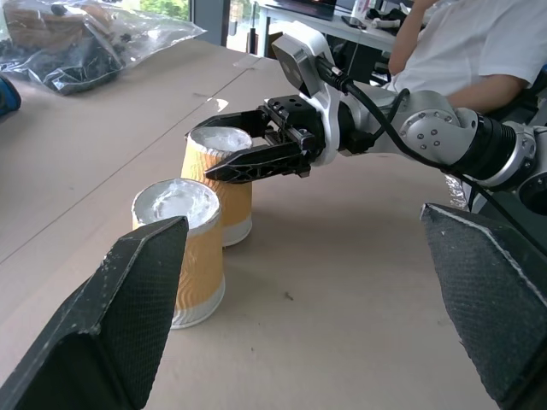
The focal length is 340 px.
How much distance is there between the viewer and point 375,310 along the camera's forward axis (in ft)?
0.880

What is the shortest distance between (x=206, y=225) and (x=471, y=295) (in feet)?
0.502

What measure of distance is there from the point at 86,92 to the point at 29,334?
383 millimetres

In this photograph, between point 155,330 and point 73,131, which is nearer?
point 155,330

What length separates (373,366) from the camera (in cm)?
23.2

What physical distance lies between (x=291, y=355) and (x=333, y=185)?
0.699 feet

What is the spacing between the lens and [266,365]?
22.1 cm

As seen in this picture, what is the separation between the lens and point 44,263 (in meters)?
0.257

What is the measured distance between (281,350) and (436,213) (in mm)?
179

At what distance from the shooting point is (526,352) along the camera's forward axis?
0.201ft

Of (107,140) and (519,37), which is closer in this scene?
(107,140)

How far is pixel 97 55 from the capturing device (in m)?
0.493

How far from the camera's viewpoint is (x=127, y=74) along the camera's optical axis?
552mm

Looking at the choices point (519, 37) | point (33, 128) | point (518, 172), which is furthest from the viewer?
point (519, 37)

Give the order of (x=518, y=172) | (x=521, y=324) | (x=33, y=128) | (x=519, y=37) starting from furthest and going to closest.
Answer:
1. (x=519, y=37)
2. (x=33, y=128)
3. (x=518, y=172)
4. (x=521, y=324)

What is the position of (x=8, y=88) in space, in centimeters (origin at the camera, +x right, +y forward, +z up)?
(-31.8, 39.6, 14.1)

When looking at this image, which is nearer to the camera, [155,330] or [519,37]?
[155,330]

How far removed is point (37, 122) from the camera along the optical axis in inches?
15.94

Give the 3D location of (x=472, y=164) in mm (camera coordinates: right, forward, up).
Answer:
(184, 311, 39)

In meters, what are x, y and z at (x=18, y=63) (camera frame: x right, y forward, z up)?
(-0.357, 0.462, 0.199)

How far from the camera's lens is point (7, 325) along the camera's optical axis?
215 mm

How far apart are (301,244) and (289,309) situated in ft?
0.233

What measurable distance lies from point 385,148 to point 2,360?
32.4cm
